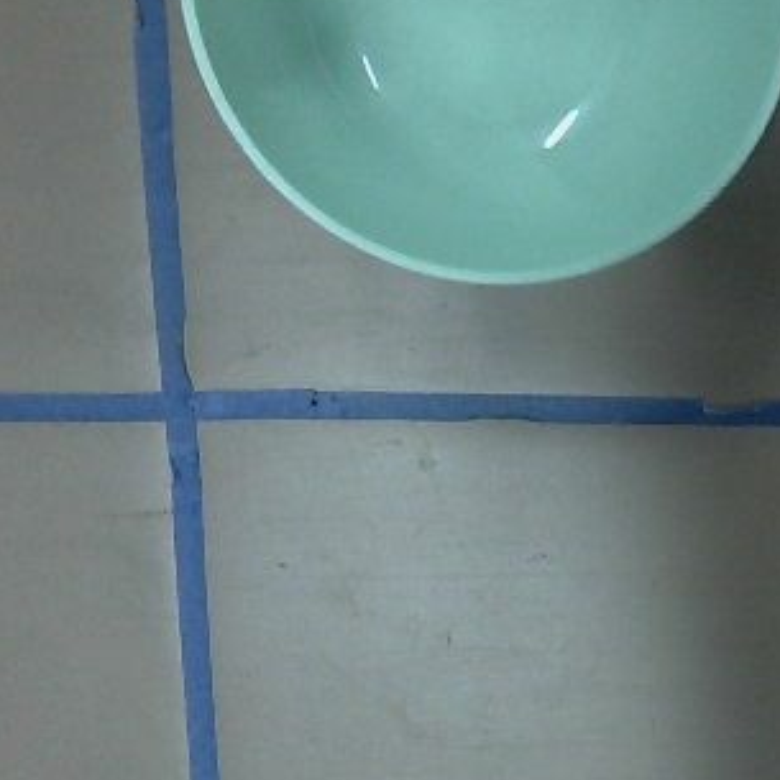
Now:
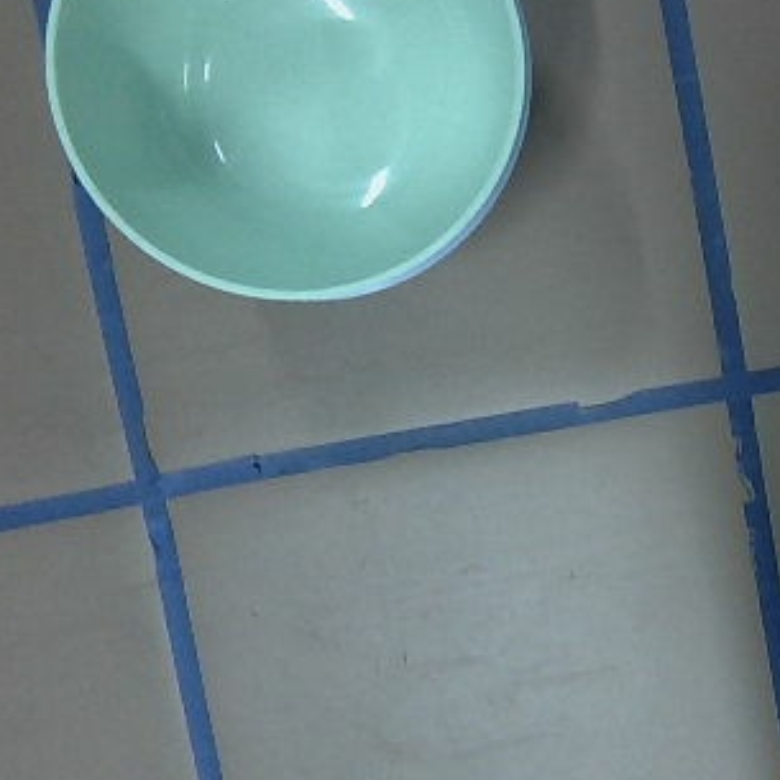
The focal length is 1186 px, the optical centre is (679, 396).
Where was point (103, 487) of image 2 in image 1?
[121, 394]
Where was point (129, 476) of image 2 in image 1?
[155, 388]
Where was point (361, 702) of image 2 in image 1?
[390, 678]
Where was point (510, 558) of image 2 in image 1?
[588, 555]
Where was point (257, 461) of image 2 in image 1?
[314, 397]
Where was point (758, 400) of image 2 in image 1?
out of view
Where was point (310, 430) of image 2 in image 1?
[385, 374]
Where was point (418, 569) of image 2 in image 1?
[482, 548]
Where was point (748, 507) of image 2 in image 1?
out of view
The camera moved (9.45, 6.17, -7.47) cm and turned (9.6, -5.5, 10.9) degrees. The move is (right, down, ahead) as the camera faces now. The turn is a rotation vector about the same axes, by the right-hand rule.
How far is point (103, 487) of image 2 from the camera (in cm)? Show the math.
Match in image 1: (121, 394)
Lens distortion: small
Without the rotation = (121, 394) rotated by (-9.6, 5.5, -10.9) degrees = (272, 683)
Parallax in y = 683 − 487 = 196 px
Pixels from centre = 683 − 396 = 287 px
Depth = (focal length × move down − pixels from centre × move ahead) / parallax = (1186 × 6.17 − 287 × (-7.47)) / 196 = (7317.62 − (-2143.89)) / 196 = 9461.51 / 196 = 48.3 cm
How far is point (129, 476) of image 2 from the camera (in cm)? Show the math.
Match in image 1: (155, 388)
Lens distortion: small
Without the rotation = (155, 388) rotated by (-9.6, 5.5, -10.9) degrees = (303, 672)
Parallax in y = 672 − 476 = 196 px
Pixels from centre = 672 − 396 = 276 px
Depth = (focal length × move down − pixels from centre × move ahead) / parallax = (1186 × 6.17 − 276 × (-7.47)) / 196 = (7317.62 − (-2061.72)) / 196 = 9379.34 / 196 = 47.9 cm
